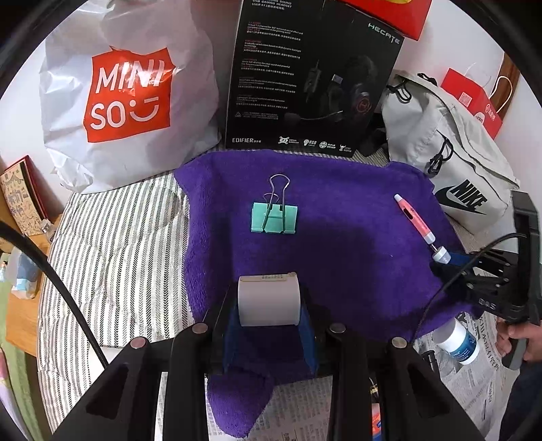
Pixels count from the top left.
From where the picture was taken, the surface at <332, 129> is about 26.3 cm away.
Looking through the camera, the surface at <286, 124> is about 25.0 cm away.
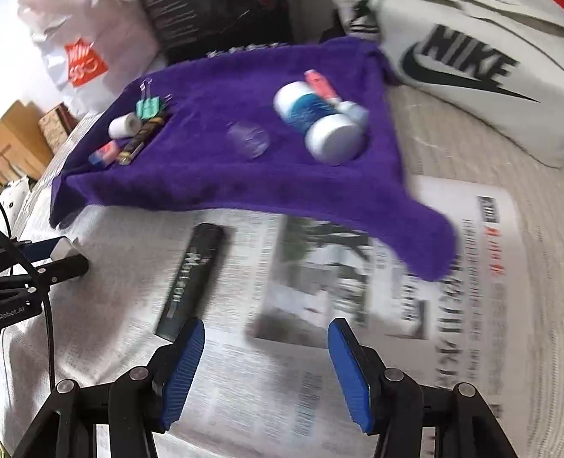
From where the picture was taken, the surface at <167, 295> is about 15.7 cm away.
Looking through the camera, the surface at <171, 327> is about 13.4 cm away.
